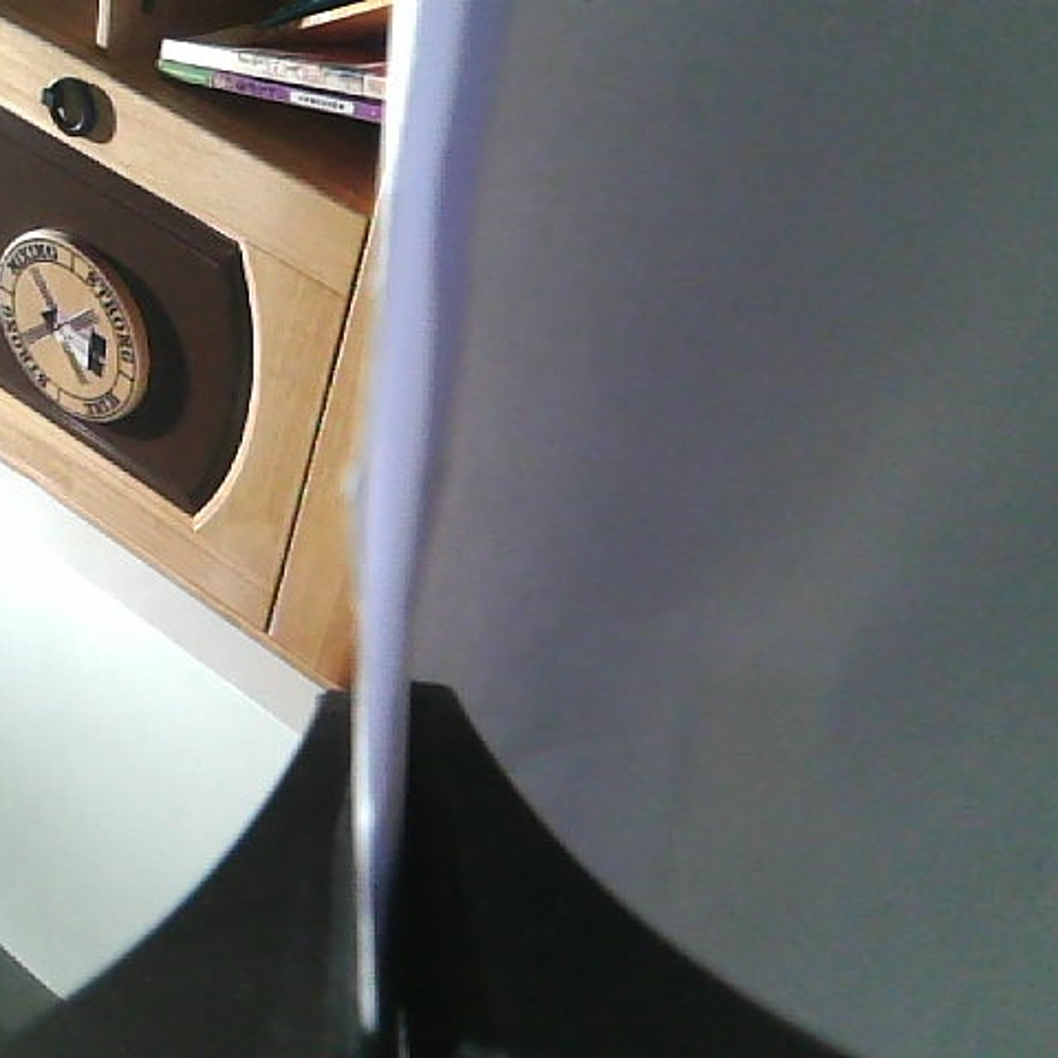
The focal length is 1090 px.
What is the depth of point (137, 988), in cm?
6.5
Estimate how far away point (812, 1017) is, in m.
0.266
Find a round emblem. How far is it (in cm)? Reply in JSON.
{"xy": [69, 318], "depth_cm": 86.5}
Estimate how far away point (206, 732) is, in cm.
104.5
